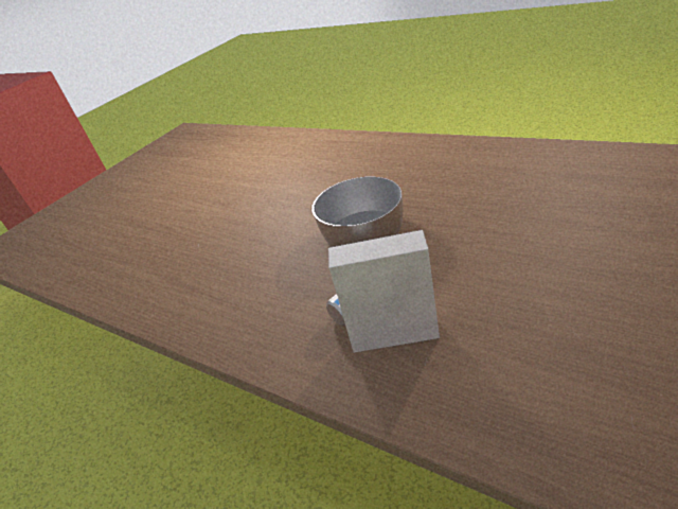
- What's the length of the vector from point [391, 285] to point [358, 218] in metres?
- 0.414 m
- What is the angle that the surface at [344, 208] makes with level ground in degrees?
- 73 deg
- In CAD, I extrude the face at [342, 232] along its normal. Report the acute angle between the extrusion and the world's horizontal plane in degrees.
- 2 deg
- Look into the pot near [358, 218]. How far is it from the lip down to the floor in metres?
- 0.081 m
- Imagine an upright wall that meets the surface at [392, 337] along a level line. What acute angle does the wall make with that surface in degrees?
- 0 deg
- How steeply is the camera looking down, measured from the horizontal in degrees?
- 36 deg
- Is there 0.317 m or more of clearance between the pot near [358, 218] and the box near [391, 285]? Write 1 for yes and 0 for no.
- 0
